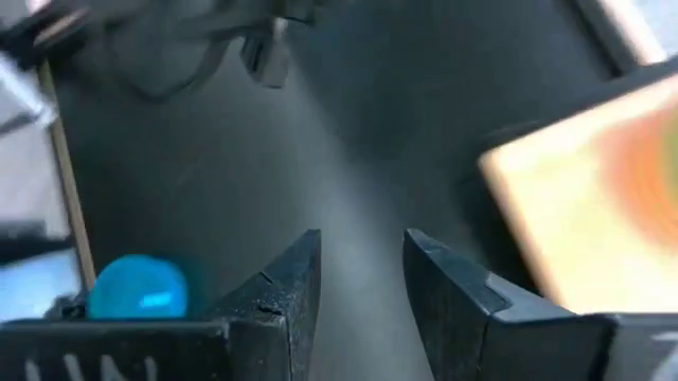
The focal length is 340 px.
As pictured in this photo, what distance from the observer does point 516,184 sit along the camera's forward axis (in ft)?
0.81

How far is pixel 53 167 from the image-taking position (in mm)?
534

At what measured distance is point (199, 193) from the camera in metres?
0.47

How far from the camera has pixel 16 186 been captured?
1.752ft

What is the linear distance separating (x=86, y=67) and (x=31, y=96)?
0.10 metres

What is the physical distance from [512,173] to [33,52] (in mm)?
729

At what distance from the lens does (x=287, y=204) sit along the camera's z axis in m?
0.44

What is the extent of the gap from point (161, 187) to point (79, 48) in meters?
0.30

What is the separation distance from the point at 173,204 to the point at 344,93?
0.28 metres

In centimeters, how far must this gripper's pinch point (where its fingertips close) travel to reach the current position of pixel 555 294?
19.4

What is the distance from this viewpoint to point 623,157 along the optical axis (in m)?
0.23

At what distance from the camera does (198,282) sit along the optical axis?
45.3 centimetres

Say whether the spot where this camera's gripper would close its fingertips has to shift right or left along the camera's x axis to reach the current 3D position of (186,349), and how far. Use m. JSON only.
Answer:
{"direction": "left", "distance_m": 0.025}

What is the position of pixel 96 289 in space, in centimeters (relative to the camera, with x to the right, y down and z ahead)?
(-31.0, 12.6, 43.9)

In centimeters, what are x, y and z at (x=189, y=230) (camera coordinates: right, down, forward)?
(-20.2, 5.3, 46.7)

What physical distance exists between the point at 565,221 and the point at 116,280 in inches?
20.10

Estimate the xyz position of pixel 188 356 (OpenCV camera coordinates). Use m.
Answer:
(-0.015, 0.016, 0.034)

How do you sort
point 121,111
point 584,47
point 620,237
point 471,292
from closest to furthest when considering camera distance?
point 471,292 → point 620,237 → point 584,47 → point 121,111

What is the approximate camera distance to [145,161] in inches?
19.66

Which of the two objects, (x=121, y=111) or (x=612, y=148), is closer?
(x=612, y=148)

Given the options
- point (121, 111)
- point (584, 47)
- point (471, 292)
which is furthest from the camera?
point (121, 111)

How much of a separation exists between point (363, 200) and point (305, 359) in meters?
0.34

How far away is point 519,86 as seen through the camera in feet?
1.31

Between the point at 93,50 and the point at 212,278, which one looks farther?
the point at 93,50

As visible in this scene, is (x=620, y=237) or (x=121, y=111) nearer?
(x=620, y=237)

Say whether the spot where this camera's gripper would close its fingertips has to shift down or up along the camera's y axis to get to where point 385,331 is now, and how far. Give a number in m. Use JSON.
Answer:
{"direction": "down", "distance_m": 0.142}

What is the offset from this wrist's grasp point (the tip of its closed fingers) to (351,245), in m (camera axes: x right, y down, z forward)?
(0.005, 0.046, 0.306)
